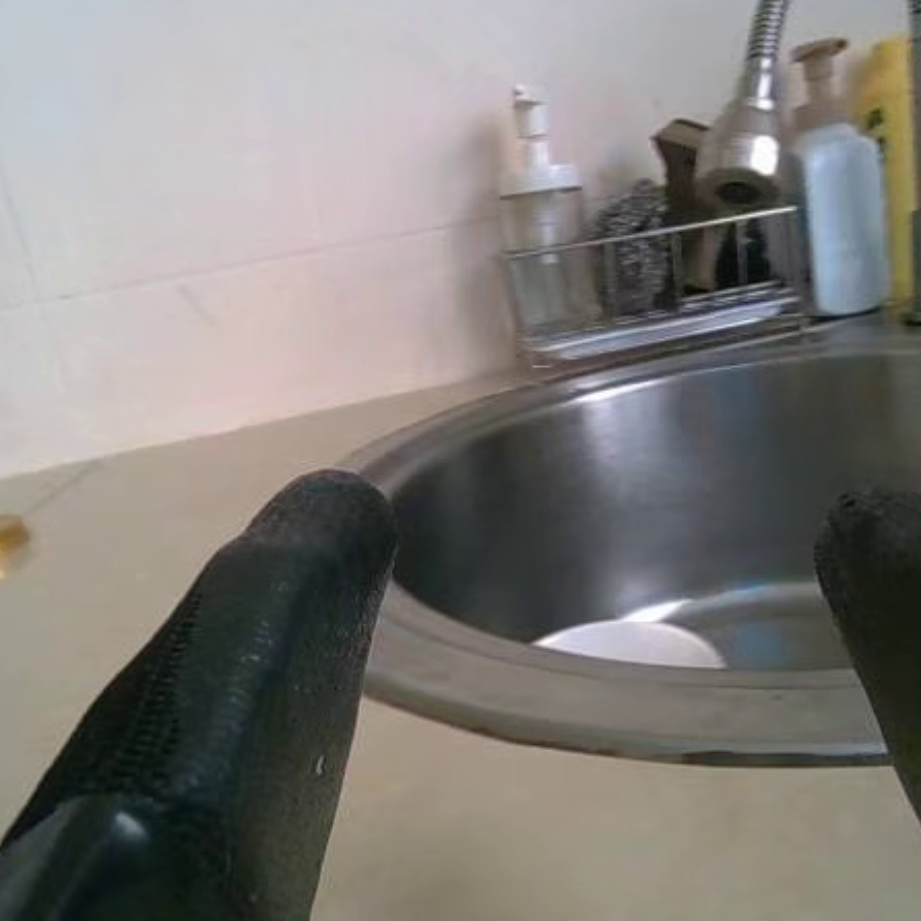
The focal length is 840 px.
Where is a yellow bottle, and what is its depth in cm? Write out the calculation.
Position in the image: (886, 75)
Endpoints: (881, 43), (893, 300)
Size in the image = sqrt((893 - 881)^2 + (300 - 43)^2) = 257 px
Physical size ≈ 18.7 cm
Depth = focal length * physical size / size in the image = 840 * 18.7 / 257 = 61.1 cm
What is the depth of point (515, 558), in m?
0.47
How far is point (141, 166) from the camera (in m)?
0.54
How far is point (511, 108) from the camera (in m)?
0.59
